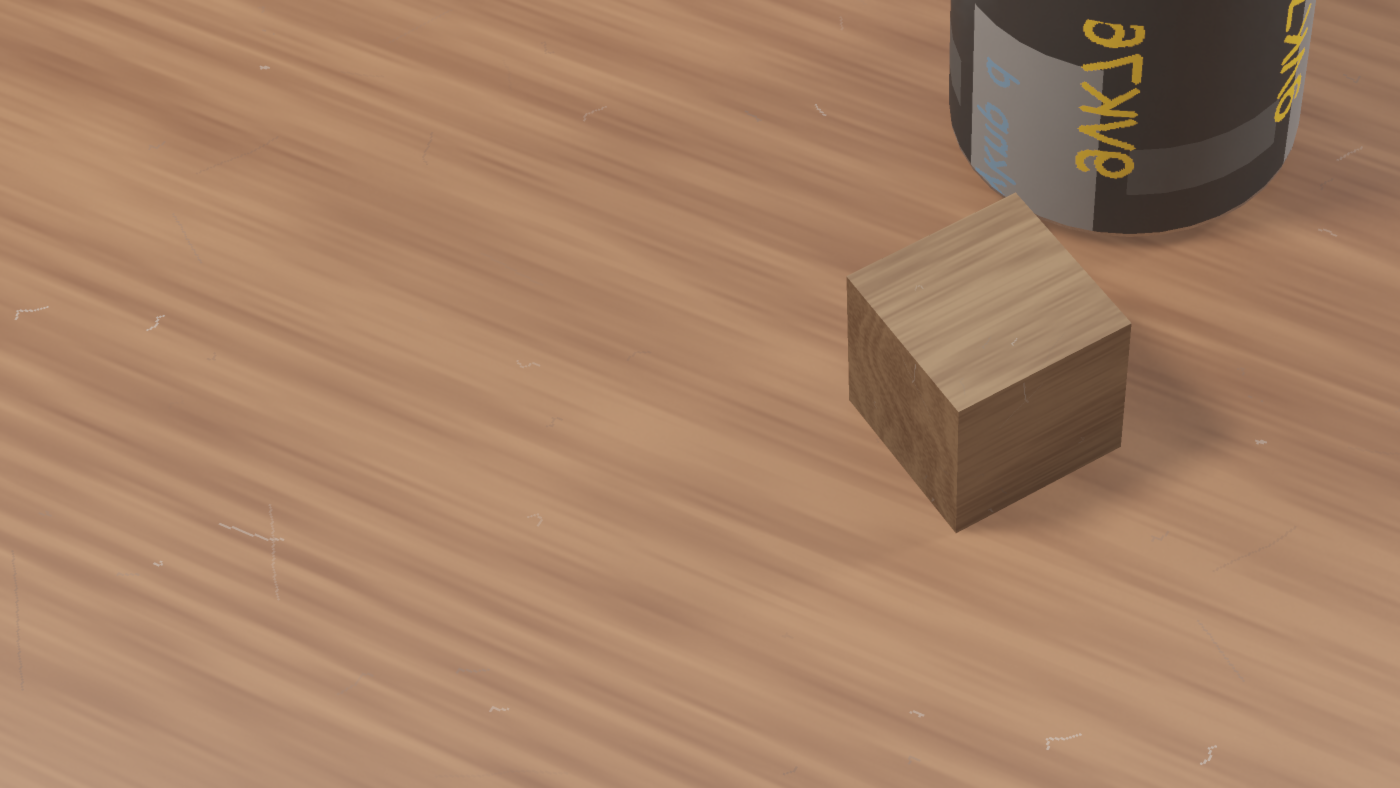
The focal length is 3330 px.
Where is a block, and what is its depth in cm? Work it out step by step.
Location: (987, 361)
Opposite edges: (925, 237), (1053, 481)
Size in pixels = sqrt((1053 - 925)^2 + (481 - 237)^2) = 276 px
Actual size ≈ 5.5 cm
Depth = focal length * actual size / size in pixels = 3330 * 5.5 / 276 = 66.4 cm
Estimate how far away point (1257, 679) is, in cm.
62.4
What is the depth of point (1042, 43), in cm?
65.0
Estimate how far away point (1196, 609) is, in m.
0.63
